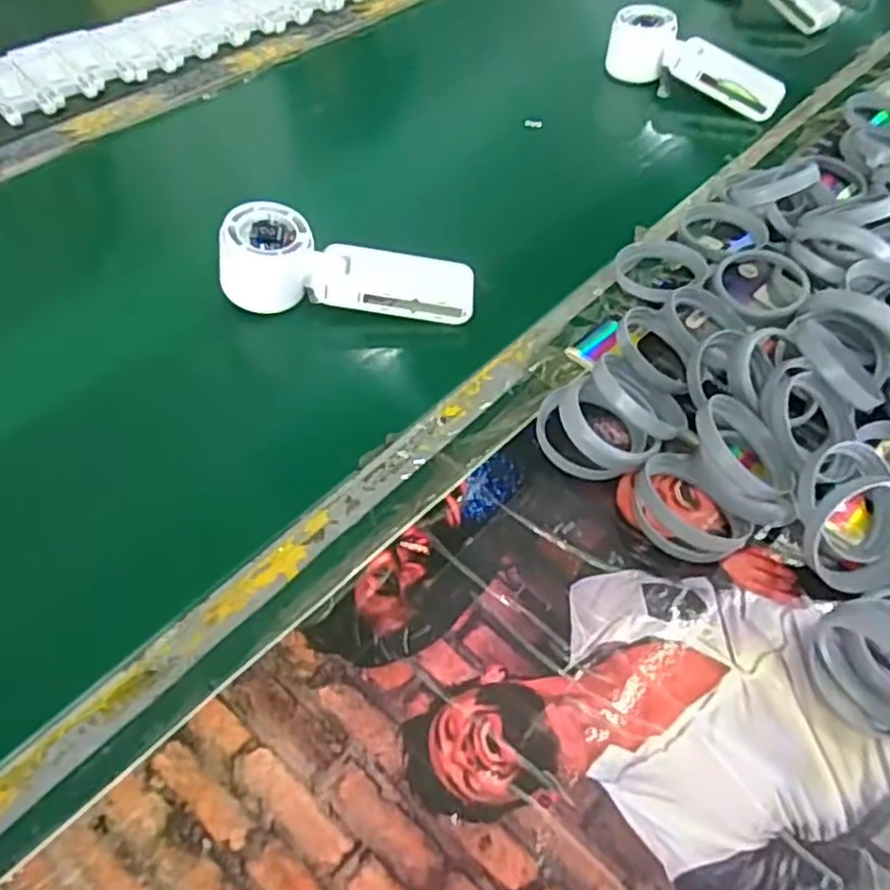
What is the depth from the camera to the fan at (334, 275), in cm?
46.8
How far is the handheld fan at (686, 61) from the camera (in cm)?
66.1
